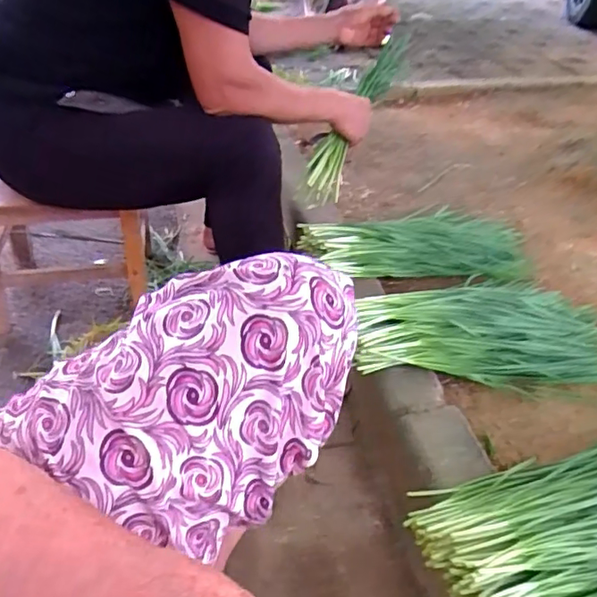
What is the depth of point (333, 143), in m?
0.912
